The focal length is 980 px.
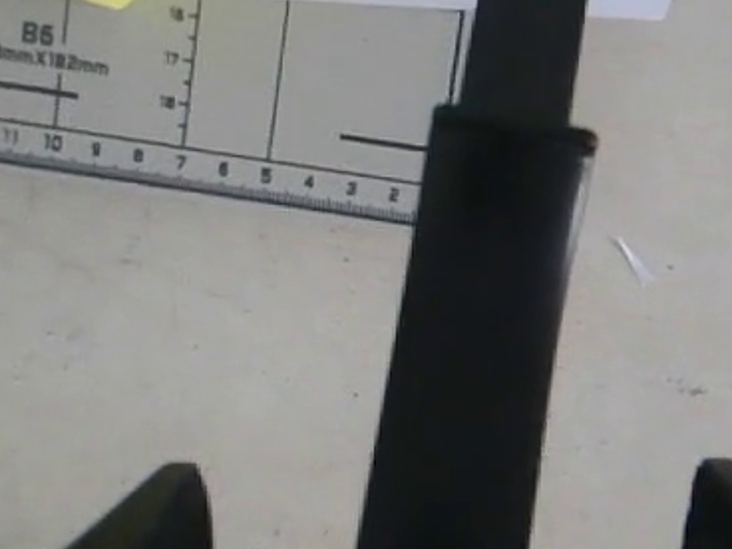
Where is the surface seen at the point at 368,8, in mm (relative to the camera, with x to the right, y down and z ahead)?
(1, -60, 223)

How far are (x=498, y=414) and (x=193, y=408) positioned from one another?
0.200 metres

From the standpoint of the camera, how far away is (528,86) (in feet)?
0.327

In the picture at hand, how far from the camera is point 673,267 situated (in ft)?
0.848

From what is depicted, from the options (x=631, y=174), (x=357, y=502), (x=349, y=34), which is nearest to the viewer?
(x=349, y=34)

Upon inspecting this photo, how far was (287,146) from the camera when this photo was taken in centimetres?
23.0

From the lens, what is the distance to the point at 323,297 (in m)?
0.273

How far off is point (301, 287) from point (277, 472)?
0.053m

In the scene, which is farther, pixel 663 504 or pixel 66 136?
pixel 663 504

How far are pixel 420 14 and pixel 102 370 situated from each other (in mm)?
137

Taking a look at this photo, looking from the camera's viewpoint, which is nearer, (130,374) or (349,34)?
(349,34)

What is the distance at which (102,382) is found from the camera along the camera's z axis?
0.285 m

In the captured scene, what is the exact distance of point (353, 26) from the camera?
224 mm

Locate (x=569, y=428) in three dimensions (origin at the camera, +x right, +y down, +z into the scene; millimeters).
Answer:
(56, 43, 268)

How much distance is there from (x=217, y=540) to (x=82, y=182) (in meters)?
0.108

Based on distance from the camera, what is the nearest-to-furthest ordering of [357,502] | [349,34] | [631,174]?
[349,34]
[631,174]
[357,502]

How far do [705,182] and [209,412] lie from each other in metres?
0.151

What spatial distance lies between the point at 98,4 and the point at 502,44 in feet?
0.510

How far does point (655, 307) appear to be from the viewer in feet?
0.855

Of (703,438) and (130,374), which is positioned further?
(130,374)

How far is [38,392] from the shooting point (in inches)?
11.36

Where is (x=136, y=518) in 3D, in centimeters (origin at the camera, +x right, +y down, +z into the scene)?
(-2.3, 2.5, 10.2)

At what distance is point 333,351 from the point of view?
0.275 m
